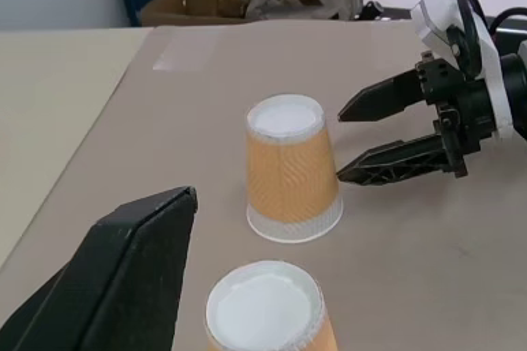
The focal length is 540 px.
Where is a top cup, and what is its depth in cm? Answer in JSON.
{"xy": [295, 204], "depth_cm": 35.2}
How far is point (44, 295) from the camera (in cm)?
6.5
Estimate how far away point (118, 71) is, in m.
0.573
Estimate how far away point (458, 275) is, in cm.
33.8
